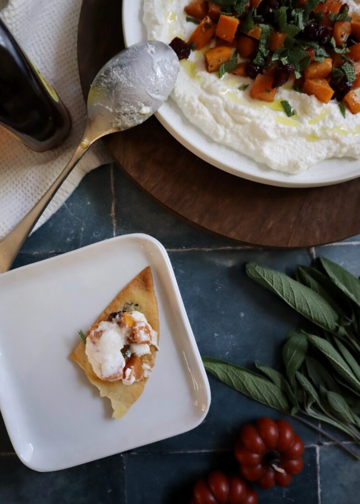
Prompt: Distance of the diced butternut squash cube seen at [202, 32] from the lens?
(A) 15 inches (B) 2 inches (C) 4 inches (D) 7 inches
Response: A

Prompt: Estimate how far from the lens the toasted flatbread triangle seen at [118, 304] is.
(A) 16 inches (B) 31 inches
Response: A

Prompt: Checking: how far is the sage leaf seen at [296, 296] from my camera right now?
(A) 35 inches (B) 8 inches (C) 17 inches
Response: C

